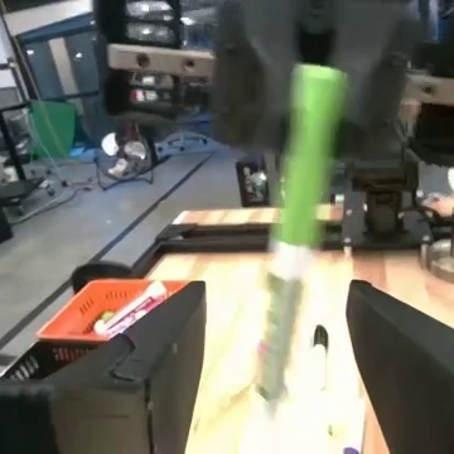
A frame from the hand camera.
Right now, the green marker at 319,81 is 2.3 inches from the gripper tips.
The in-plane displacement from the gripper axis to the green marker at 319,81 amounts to 0.4 inches right and 2.2 inches up.
